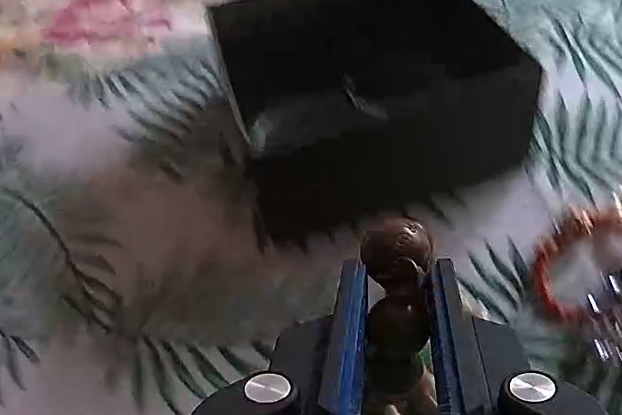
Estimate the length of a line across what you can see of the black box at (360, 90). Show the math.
Physical span ≈ 14.4 cm
Opposite edges: (235, 127), (518, 46)
Span in the image = sqrt((518 - 235)^2 + (127 - 46)^2) = 294 px
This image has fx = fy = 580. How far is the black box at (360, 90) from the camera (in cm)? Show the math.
Distance = focal length * physical span / span in the image = 580 * 14.4 / 294 = 28.4 cm
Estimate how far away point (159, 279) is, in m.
0.224
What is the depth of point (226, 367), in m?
0.194
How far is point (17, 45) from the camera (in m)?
0.915
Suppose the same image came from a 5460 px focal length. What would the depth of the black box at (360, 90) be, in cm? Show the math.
Distance = focal length * physical span / span in the image = 5460 * 14.4 / 294 = 267.4 cm
